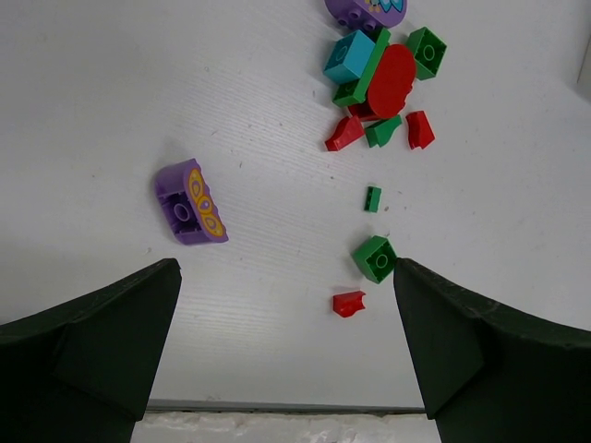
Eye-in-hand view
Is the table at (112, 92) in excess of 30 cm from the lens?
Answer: no
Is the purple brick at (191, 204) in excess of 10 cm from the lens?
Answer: yes
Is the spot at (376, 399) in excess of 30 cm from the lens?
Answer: yes
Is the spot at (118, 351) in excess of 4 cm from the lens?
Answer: yes
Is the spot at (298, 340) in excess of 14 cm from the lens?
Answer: yes
